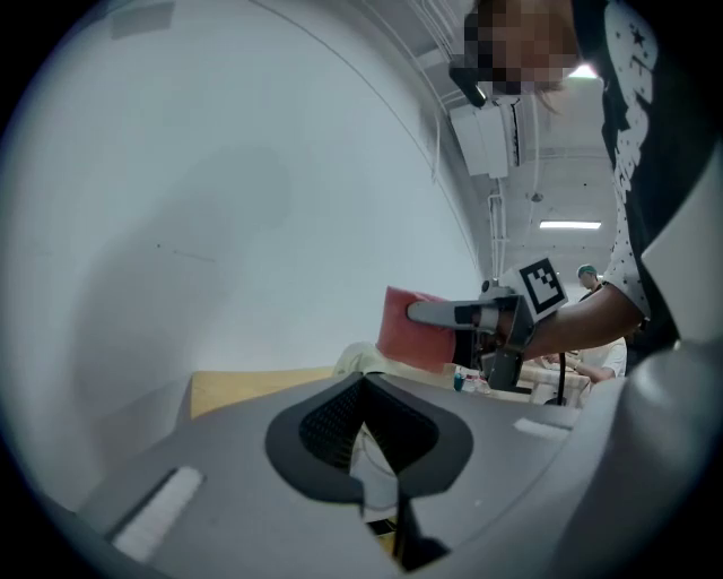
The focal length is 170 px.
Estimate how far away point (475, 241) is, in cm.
292.5
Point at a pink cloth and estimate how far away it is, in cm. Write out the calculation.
Location: (415, 344)
Edge pixels: (382, 323), (454, 338)
Span in the image = sqrt((454 - 382)^2 + (338 - 323)^2) = 74 px
Real span: about 9.5 cm
Depth = focal length * real span / span in the image = 170 * 9.5 / 74 = 21.8 cm
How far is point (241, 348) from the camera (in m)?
0.352
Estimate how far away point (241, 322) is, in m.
0.354
